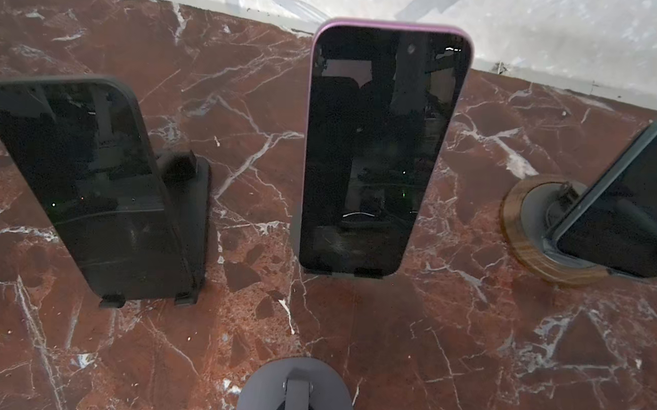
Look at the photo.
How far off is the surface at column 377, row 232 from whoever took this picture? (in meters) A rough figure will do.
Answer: 0.22m.
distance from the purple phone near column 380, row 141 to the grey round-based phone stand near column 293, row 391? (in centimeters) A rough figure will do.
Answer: 16cm.
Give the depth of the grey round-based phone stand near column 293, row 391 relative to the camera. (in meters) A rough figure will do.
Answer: 0.22m.
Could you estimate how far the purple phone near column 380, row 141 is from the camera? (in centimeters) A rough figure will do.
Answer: 18cm.
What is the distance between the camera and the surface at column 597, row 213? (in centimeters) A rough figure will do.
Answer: 23cm.
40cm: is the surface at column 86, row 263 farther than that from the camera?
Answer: No.
